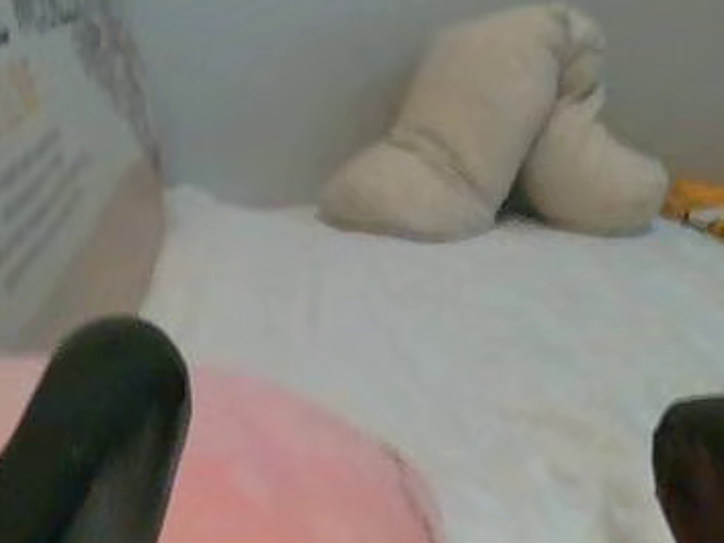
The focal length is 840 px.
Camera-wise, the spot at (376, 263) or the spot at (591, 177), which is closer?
That's the spot at (376, 263).

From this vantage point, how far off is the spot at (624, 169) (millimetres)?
The depth is 1153 millimetres.

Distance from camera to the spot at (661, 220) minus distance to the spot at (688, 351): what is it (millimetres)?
Approximately 452 millimetres.

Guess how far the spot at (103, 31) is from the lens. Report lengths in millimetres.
It's roughly 1034 millimetres from the lens.

